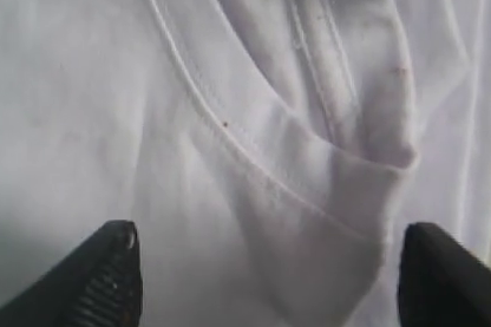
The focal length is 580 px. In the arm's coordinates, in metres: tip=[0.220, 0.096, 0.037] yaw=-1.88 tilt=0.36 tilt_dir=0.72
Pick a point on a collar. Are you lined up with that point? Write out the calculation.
Collar: pixel (249, 154)
Spot straight below the gripper: (309, 197)
Gap right in the image ≈ -0.017 m
Gap up in the image ≈ 0.010 m
Image right, in the arm's axes = (cos(yaw), sin(yaw)) = (cos(-1.88), sin(-1.88)) = (-0.304, -0.953)
Image up, in the arm's axes = (-sin(yaw), cos(yaw)) = (0.953, -0.304)
Move = gap right × image right + gap up × image up = -0.017 × (-0.304, -0.953) + 0.010 × (0.953, -0.304) = (0.015, 0.013) m
Goal = tip + move = (0.220, 0.096) + (0.015, 0.013) = (0.235, 0.109) m
Length of the move = √(0.015² + 0.013²) = 0.01985 m
Lined up (within 0.02 m)? 0.01985 < 0.02, so yes
